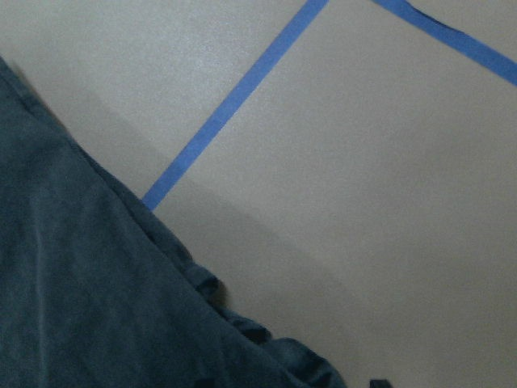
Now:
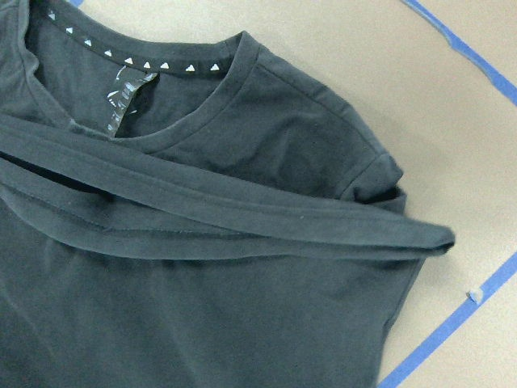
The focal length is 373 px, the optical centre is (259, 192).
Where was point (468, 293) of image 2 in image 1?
out of view
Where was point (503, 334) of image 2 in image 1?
out of view
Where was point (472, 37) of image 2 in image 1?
out of view
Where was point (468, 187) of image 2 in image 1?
out of view
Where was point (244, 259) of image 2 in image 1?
out of view
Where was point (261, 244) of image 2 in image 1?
out of view
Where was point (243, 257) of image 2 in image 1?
out of view
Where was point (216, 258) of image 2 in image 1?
out of view
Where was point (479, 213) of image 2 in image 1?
out of view
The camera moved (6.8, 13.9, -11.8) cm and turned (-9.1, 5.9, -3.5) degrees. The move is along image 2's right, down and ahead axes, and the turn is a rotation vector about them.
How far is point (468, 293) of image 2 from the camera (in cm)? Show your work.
Match in image 1: out of view, so can't triangulate
Depth by eye: about 27.4 cm
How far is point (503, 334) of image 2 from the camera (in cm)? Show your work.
Match in image 1: out of view, so can't triangulate
Depth by eye: about 27.0 cm
